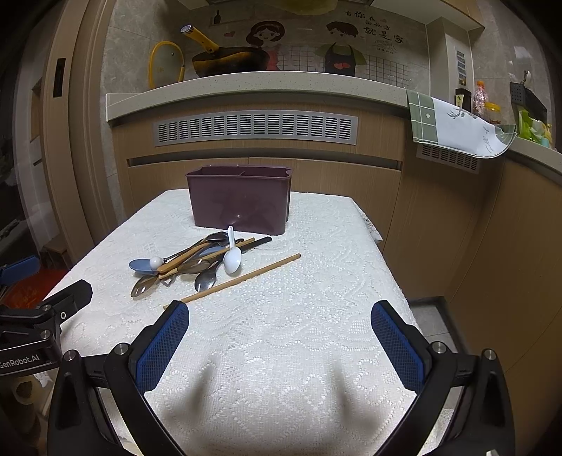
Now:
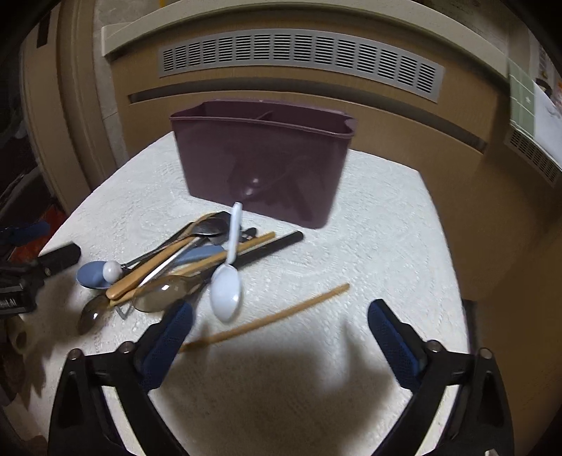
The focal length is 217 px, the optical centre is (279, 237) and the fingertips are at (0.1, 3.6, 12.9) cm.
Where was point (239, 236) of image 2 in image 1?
[234, 242]
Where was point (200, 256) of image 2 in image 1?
[213, 251]
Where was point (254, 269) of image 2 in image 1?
[245, 254]
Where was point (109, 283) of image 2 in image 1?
[154, 269]
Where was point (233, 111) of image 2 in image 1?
[220, 173]
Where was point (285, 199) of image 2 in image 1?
[257, 223]
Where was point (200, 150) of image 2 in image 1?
[205, 196]
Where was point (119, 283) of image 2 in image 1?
[164, 265]
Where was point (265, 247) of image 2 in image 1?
[250, 244]
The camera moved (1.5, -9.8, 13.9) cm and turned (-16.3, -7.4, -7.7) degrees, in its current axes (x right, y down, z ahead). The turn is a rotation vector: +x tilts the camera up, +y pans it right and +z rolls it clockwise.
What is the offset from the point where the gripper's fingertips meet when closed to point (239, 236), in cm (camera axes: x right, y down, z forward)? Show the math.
Same point in image 1: (234, 242)
Lens distortion: small
Without the rotation = (234, 242) rotated by (16.3, 7.4, 7.7) degrees = (266, 175)
Disparity in y = 175 - 236 = -61 px
Pixels from centre = 175 - 237 = -62 px
Depth = (focal length * move down - pixels from centre * move ahead) / disparity = (217 * (-9.8) - (-62) * 13.9) / (-61) = (-2126.6 - (-861.8)) / (-61) = -1264.8 / (-61) = 20.7 cm
Right of the camera ~ -4.0 cm
Down from the camera ~ -0.1 cm
Offset = (right, down, depth) - fingertips = (-4.0, -0.1, 20.7) - (0.1, 3.6, 12.9) = (-4.1, -3.7, 7.8) cm
Would closing now pinch that exact spot? no
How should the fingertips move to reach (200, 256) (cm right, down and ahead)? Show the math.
Same point in image 1: (213, 251)
Lens distortion: small
Without the rotation = (213, 251) rotated by (16.3, 7.4, 7.7) degrees = (244, 182)
Disparity in y = 182 - 256 = -74 px
Pixels from centre = 182 - 237 = -55 px
Depth = (focal length * move down - pixels from centre * move ahead) / disparity = (217 * (-9.8) - (-55) * 13.9) / (-74) = (-2126.6 - (-764.5)) / (-74) = -1362.1 / (-74) = 18.4 cm
Right of the camera ~ -7.2 cm
Down from the camera ~ 1.7 cm
Offset = (right, down, depth) - fingertips = (-7.2, 1.7, 18.4) - (0.1, 3.6, 12.9) = (-7.3, -1.9, 5.5) cm
Would closing now pinch that exact spot? no
